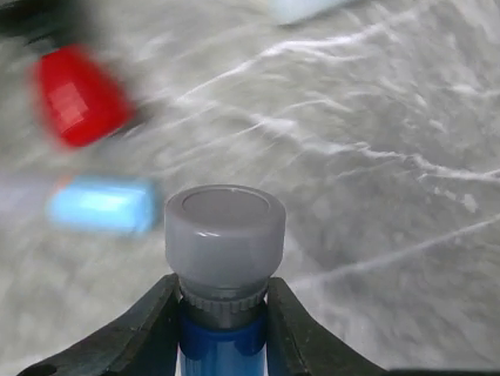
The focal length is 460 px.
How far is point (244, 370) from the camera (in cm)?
13.5
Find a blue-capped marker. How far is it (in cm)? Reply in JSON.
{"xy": [108, 205], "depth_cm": 20.8}
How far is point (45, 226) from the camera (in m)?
0.234
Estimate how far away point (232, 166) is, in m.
0.212
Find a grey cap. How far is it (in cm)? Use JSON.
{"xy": [223, 228], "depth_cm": 11.5}
